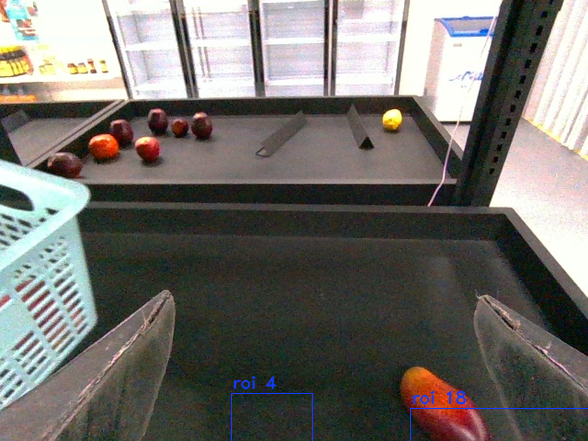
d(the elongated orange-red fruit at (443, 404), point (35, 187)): 21 inches.
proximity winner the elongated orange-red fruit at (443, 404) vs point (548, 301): The elongated orange-red fruit at (443, 404).
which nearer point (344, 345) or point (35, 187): Point (35, 187).
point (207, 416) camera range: 19 inches.
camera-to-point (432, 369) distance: 21 inches.
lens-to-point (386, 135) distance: 51 inches.
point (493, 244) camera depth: 30 inches.
